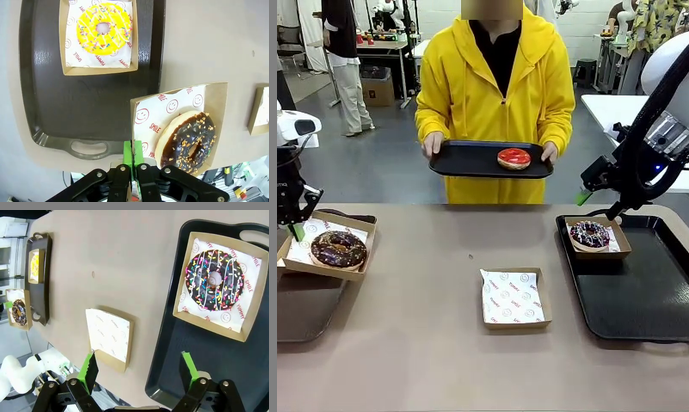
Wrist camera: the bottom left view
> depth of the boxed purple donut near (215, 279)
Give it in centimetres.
about 20 cm
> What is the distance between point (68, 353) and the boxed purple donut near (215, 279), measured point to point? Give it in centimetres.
about 56 cm
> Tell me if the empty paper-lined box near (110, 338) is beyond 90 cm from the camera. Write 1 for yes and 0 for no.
0
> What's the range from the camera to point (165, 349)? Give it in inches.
about 12 in
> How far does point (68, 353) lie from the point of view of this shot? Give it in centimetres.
about 55 cm
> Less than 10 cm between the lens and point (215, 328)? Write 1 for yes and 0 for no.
0
